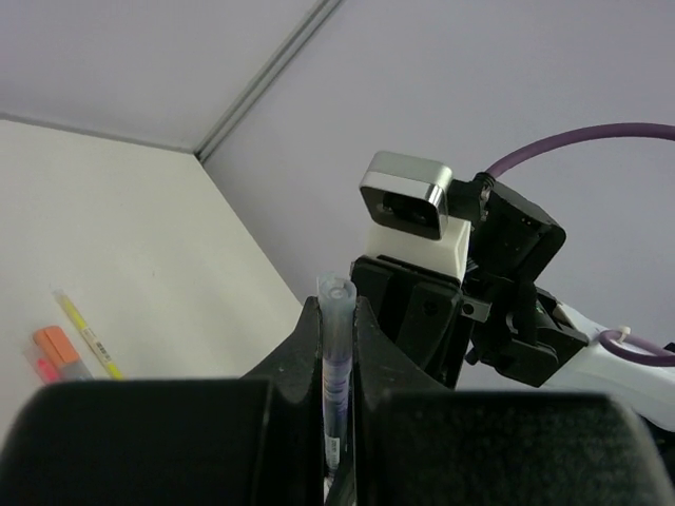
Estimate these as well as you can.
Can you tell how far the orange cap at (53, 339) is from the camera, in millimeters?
Roughly 402 mm
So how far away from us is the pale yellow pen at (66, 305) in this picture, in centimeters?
Roughly 44.9 cm
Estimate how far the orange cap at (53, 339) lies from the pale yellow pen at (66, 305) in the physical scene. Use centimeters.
Roughly 5.8 cm
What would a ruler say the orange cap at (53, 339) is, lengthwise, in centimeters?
Roughly 4.2 cm
